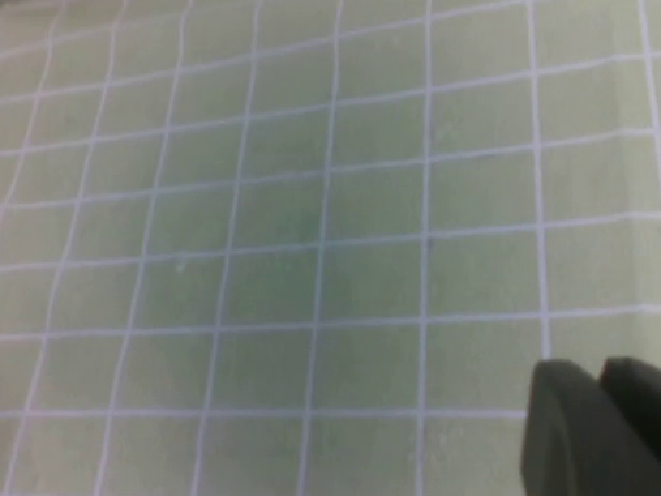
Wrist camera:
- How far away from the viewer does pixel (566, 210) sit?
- around 33.5 cm
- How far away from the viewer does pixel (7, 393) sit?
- around 38.3 cm
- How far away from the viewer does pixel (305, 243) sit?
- around 36.8 cm
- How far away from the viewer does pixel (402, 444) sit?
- around 31.1 cm
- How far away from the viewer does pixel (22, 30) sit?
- around 51.5 cm
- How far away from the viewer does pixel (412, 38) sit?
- around 40.4 cm
